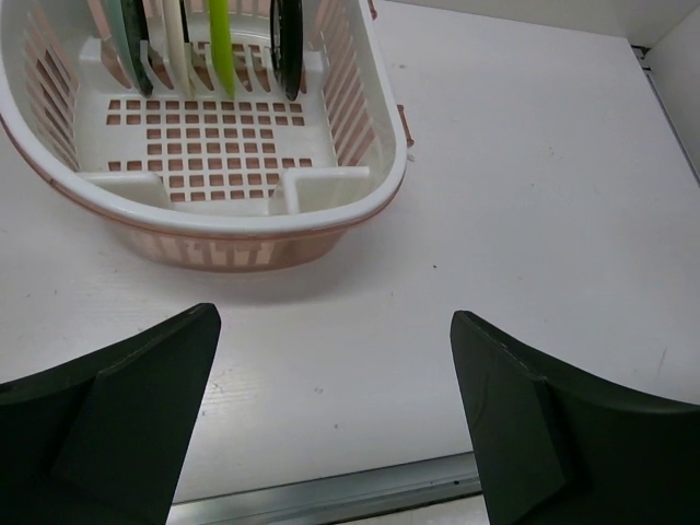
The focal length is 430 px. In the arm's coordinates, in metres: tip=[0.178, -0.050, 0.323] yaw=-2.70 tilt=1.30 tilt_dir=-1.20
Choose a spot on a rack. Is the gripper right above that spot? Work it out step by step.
Rack: at (253, 224)
Going straight down, the gripper lands at: (261, 404)
Gap right in the picture ≈ -0.029 m
Gap up in the picture ≈ 0.112 m
Picture right, in the arm's axes = (cos(yaw), sin(yaw)) = (cos(-2.70), sin(-2.70)) = (-0.904, -0.427)
Picture up, in the arm's axes = (-sin(yaw), cos(yaw)) = (0.427, -0.904)
Move = gap right · picture right + gap up · picture up = -0.029 · (-0.904, -0.427) + 0.112 · (0.427, -0.904) = (0.074, -0.089) m
Goal = tip + move = (0.178, -0.050) + (0.074, -0.089) = (0.252, -0.139) m
Distance to move = √(0.074² + (-0.089)²) = 0.116 m
Lined up (within 0.02 m)? 0.116 ≥ 0.02, so no
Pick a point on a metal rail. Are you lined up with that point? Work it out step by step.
Metal rail: at (327, 492)
Going straight down, the gripper lands at: (261, 404)
Gap right in the picture ≈ 0.071 m
Gap up in the picture ≈ -0.082 m
Picture right, in the arm's axes = (cos(yaw), sin(yaw)) = (cos(-2.70), sin(-2.70)) = (-0.904, -0.427)
Picture up, in the arm's axes = (-sin(yaw), cos(yaw)) = (0.427, -0.904)
Move = gap right · picture right + gap up · picture up = 0.071 · (-0.904, -0.427) + (-0.082) · (0.427, -0.904) = (-0.099, 0.044) m
Goal = tip + move = (0.178, -0.050) + (-0.099, 0.044) = (0.079, -0.006) m
Distance to move = √((-0.099)² + 0.044²) = 0.108 m
Lined up (within 0.02 m)? 0.108 ≥ 0.02, so no
